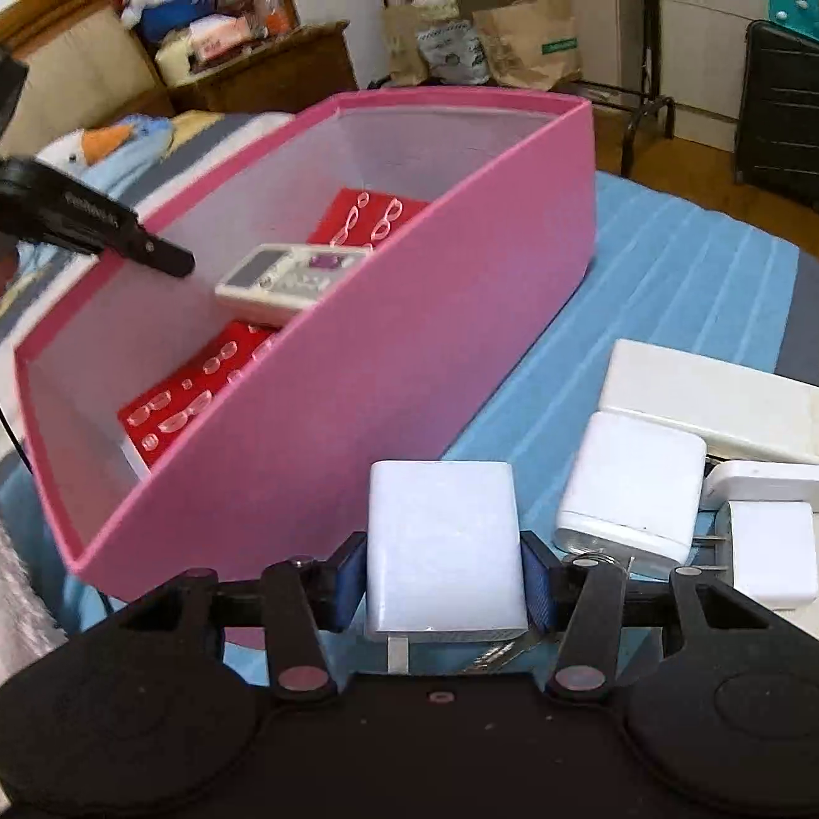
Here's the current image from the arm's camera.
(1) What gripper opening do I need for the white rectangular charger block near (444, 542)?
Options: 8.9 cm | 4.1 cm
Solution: 4.1 cm
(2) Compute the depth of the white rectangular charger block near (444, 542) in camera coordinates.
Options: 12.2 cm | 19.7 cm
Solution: 12.2 cm
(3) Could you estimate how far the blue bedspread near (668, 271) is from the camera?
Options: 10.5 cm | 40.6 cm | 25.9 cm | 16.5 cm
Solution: 25.9 cm
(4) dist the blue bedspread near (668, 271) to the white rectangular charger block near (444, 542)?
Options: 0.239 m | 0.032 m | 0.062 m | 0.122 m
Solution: 0.239 m
